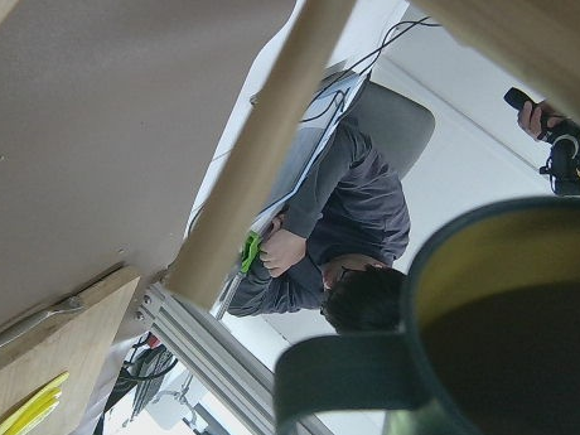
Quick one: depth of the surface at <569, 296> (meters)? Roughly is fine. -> 0.14 meters, roughly.
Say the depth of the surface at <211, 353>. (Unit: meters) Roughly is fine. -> Approximately 0.58 meters.
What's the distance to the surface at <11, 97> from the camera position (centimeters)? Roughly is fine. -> The depth is 25 centimeters.
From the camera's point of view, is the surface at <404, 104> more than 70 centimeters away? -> yes
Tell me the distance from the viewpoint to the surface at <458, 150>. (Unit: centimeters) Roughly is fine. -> The depth is 247 centimeters.
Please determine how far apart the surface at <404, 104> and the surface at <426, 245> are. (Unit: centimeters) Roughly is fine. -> About 155 centimeters apart.
